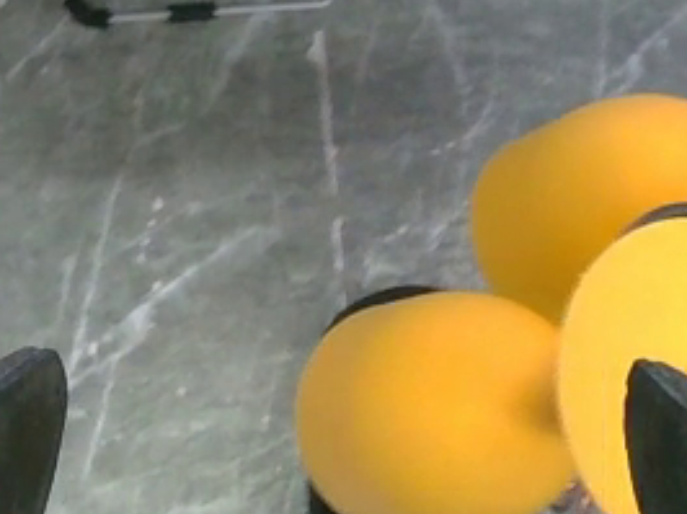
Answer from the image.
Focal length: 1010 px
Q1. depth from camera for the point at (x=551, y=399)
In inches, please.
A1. About 11 in.

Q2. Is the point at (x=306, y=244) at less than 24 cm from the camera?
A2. No.

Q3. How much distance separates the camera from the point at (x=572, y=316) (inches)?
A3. About 8 in.

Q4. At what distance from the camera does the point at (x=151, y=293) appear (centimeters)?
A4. About 52 cm.

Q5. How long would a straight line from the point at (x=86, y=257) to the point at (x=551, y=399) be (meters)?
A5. About 0.30 m.

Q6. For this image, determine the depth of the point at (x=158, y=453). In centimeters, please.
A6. About 50 cm.

